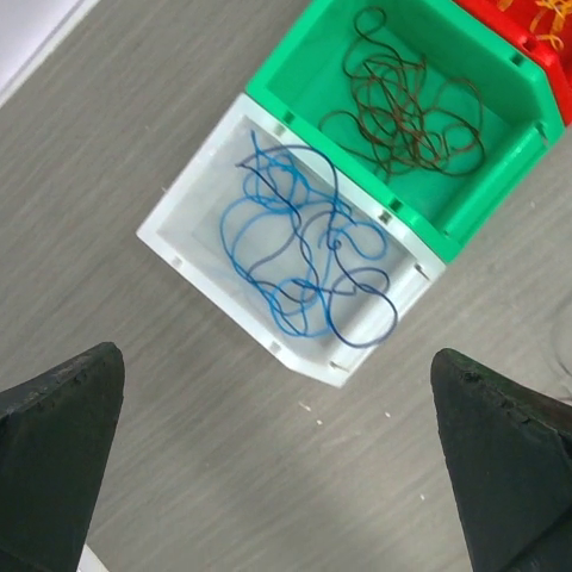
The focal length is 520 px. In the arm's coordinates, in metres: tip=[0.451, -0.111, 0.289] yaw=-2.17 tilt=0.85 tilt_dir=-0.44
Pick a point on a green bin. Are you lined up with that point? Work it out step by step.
Green bin: at (493, 180)
Spot straight below the gripper: (337, 299)
Gap right in the picture ≈ 0.108 m
Gap up in the picture ≈ 0.083 m
Picture right, in the arm's axes = (cos(yaw), sin(yaw)) = (cos(-2.17), sin(-2.17)) = (-0.564, -0.826)
Picture up, in the arm's axes = (-sin(yaw), cos(yaw)) = (0.826, -0.564)
Move = gap right × picture right + gap up × picture up = 0.108 × (-0.564, -0.826) + 0.083 × (0.826, -0.564) = (0.008, -0.136) m
Goal = tip + move = (0.451, -0.111) + (0.008, -0.136) = (0.459, -0.247) m
Length of the move = √(0.008² + (-0.136)²) = 0.136 m
Lined up (within 0.02 m)? 0.136 ≥ 0.02, so no
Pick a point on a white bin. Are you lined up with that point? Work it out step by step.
White bin: at (190, 167)
Spot straight below the gripper: (337, 299)
Gap right in the picture ≈ -0.094 m
Gap up in the picture ≈ 0.091 m
Picture right, in the arm's axes = (cos(yaw), sin(yaw)) = (cos(-2.17), sin(-2.17)) = (-0.564, -0.826)
Picture up, in the arm's axes = (-sin(yaw), cos(yaw)) = (0.826, -0.564)
Move = gap right × picture right + gap up × picture up = -0.094 × (-0.564, -0.826) + 0.091 × (0.826, -0.564) = (0.128, 0.026) m
Goal = tip + move = (0.451, -0.111) + (0.128, 0.026) = (0.579, -0.085) m
Length of the move = √(0.128² + 0.026²) = 0.131 m
Lined up (within 0.02 m)? 0.131 ≥ 0.02, so no
